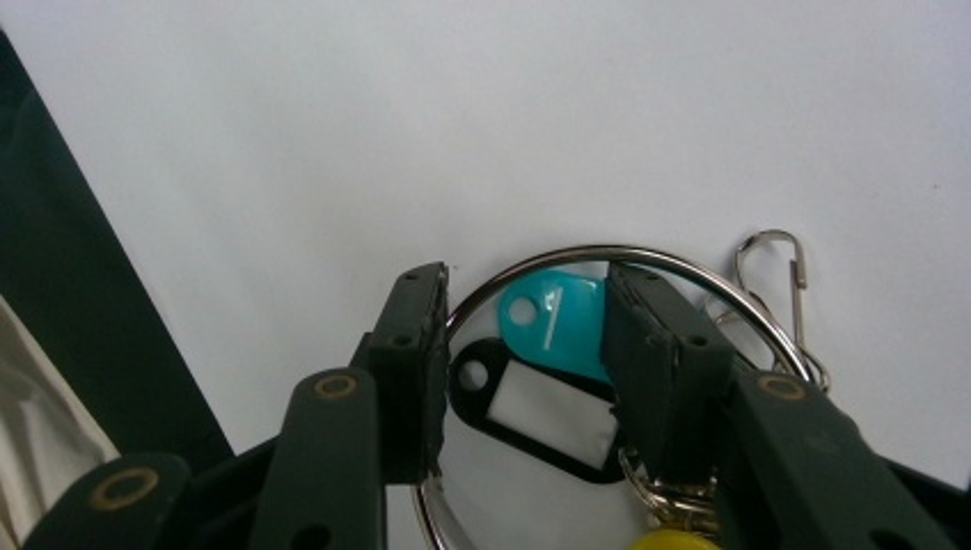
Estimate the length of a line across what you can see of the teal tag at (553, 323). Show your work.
Real size ≈ 2.3 cm
Endpoints: (553, 269), (553, 370)
Size in the image = 370 - 269 = 101 px
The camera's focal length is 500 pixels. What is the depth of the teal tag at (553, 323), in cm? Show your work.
Distance = focal length * real size / size in the image = 500 * 2.3 / 101 = 11.4 cm
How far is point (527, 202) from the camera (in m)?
0.120
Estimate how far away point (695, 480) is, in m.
0.072
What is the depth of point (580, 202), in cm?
11.9
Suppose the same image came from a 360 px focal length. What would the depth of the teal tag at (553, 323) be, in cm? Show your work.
Distance = focal length * real size / size in the image = 360 * 2.3 / 101 = 8.2 cm
